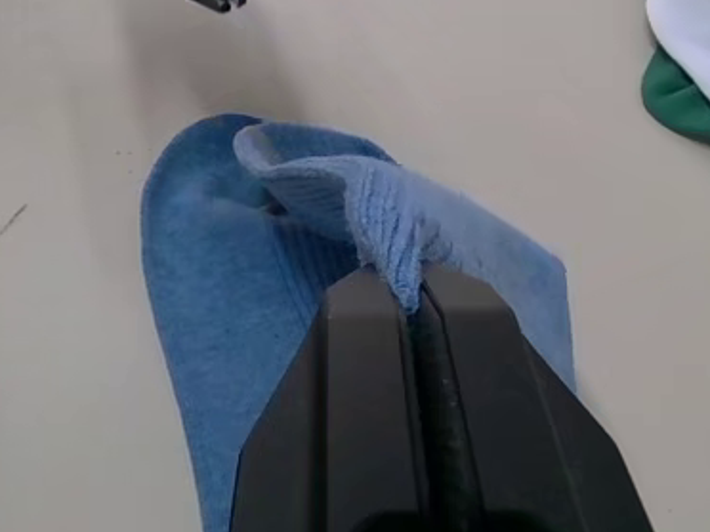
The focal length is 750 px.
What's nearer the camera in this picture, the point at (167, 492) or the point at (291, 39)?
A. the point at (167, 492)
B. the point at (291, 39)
A. the point at (167, 492)

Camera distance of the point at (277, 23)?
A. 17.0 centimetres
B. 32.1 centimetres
B. 32.1 centimetres

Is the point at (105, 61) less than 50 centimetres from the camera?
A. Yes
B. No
A. Yes

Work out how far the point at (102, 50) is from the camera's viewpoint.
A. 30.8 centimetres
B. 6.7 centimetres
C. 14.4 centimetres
A. 30.8 centimetres

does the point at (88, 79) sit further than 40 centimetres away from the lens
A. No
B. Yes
A. No

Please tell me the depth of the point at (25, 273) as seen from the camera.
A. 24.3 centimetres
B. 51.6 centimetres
A. 24.3 centimetres

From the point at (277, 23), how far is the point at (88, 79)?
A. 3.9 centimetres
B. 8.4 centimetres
B. 8.4 centimetres

